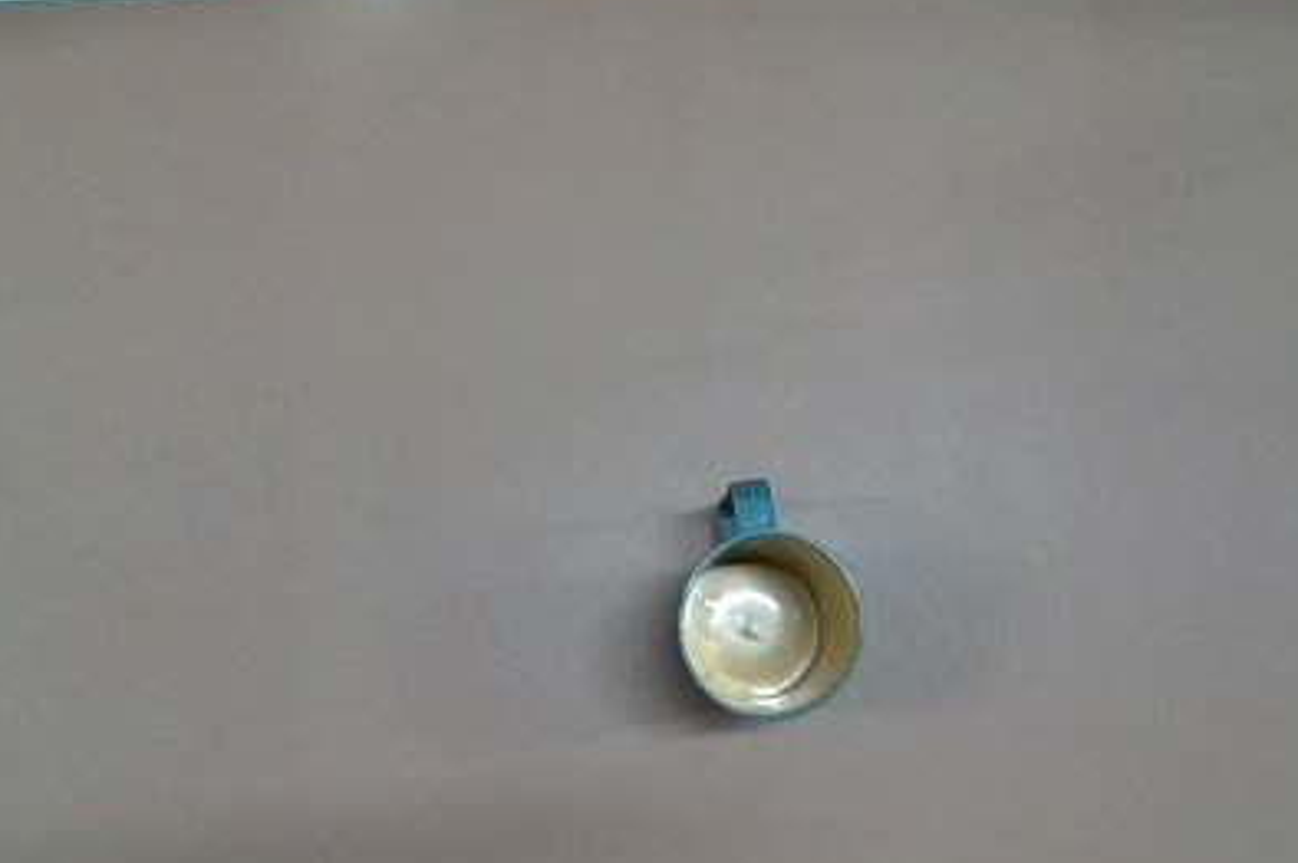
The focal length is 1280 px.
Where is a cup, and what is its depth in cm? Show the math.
Location: (772, 634)
Edges: (708, 558), (832, 695)
Apparent span = sqrt((832 - 708)^2 + (695 - 558)^2) = 185 px
Real span ≈ 9.3 cm
Distance from the camera = focal length * real span / apparent span = 1280 * 9.3 / 185 = 64.3 cm
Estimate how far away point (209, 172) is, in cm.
64.8
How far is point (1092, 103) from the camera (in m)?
0.663
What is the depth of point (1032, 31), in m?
0.664
